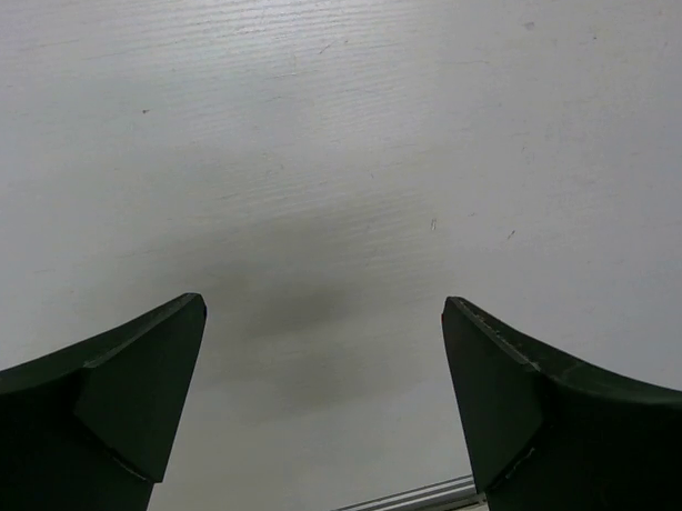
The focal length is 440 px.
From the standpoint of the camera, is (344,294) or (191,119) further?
(344,294)

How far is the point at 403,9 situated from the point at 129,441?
0.738 ft

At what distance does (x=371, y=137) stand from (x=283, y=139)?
0.158 ft

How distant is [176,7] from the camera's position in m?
0.207

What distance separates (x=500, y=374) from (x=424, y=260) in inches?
6.87

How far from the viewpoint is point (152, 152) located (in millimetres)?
226

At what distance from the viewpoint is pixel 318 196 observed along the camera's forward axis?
0.807 ft

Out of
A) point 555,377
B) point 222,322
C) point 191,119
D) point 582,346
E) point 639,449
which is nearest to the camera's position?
point 639,449

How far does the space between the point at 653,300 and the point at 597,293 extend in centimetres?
4.7

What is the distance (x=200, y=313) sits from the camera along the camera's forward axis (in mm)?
149

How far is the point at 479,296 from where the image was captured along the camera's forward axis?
282 millimetres

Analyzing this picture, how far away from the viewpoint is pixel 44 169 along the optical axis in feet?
0.722

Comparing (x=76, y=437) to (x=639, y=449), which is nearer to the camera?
(x=639, y=449)

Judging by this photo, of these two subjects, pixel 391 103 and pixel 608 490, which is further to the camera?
pixel 391 103

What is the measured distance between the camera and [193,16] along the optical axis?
210 mm

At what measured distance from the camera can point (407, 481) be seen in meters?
0.322

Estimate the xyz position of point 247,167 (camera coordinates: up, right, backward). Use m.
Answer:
(0.048, -0.051, -0.235)

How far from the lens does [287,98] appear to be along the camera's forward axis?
8.96 inches

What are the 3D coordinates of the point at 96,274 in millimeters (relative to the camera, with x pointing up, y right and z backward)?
(-11, -137, -241)

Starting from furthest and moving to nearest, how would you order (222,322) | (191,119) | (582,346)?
1. (582,346)
2. (222,322)
3. (191,119)

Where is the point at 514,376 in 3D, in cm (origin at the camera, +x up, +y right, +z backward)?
(-2.4, 3.5, -8.8)

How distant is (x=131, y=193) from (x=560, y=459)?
22.7 centimetres

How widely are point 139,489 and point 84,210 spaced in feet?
0.569
